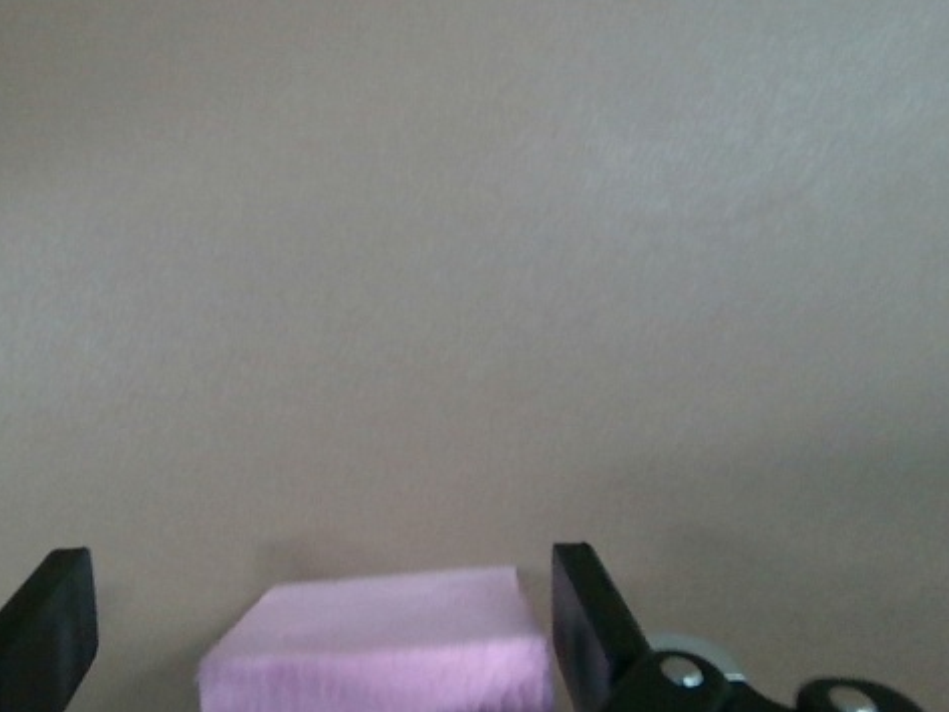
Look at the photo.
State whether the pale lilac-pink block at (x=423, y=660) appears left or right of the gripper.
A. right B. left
A.

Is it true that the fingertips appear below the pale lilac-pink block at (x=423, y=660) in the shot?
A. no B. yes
A.

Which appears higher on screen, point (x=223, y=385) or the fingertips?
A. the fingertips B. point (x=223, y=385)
B.

